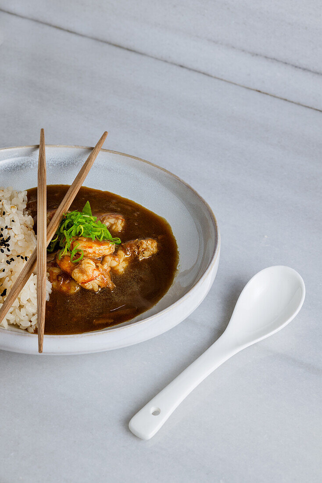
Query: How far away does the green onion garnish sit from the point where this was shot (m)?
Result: 0.514
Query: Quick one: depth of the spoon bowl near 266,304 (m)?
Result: 0.502
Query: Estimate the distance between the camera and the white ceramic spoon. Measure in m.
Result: 0.481
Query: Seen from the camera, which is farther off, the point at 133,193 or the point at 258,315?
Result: point at 133,193
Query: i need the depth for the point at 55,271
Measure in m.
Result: 0.503
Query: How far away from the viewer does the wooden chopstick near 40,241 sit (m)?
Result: 0.466
